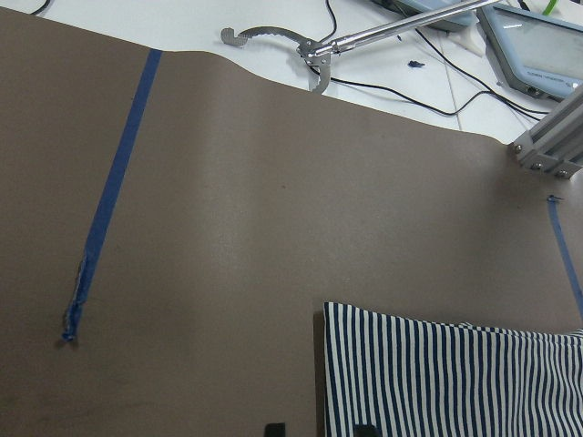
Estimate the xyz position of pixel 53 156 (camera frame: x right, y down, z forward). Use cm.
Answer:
(-16.3, -4.4, 28.9)

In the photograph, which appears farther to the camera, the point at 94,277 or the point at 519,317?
the point at 519,317

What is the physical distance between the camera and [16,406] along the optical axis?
0.704 ft

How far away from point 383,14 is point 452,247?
1.682ft

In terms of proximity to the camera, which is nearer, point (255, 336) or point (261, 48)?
point (255, 336)

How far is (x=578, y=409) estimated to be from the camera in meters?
0.317

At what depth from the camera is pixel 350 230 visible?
334 millimetres

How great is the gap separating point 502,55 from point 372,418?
69.3 centimetres

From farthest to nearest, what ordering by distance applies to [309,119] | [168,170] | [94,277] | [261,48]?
[261,48]
[309,119]
[168,170]
[94,277]

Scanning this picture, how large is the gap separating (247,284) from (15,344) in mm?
134

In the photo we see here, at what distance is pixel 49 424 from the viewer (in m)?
0.215

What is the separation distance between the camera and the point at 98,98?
324 millimetres

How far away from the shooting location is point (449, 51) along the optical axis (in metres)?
0.716

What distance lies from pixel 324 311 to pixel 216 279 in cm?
7.8

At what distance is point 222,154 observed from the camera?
13.08 inches

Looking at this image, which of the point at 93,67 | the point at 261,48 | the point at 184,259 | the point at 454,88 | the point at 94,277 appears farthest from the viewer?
the point at 454,88

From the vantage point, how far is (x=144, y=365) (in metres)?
0.242

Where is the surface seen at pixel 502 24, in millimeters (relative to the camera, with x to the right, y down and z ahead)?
(382, -358, 767)

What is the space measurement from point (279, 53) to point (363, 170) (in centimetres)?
28.9

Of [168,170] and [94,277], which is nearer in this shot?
[94,277]

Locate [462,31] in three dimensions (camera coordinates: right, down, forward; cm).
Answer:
(29.7, -33.1, 73.7)

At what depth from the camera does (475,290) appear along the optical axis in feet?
1.128

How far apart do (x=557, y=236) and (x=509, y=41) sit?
0.483m
